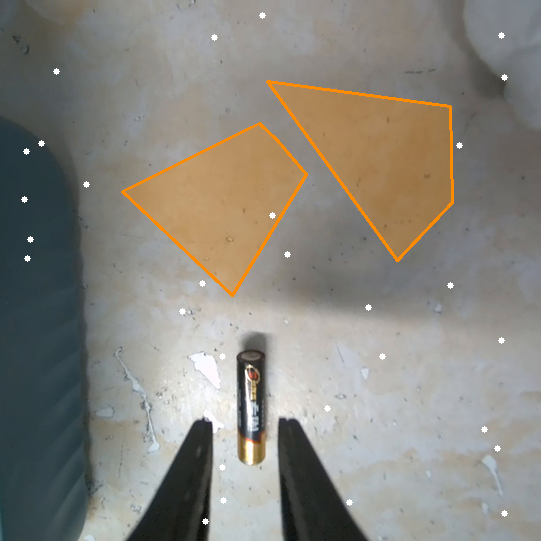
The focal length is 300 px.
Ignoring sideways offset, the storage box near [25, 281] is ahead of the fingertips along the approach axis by 1.3 inches.
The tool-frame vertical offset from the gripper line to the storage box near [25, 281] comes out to 1.4 inches up.
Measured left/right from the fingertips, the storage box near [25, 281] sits 3.1 inches left.
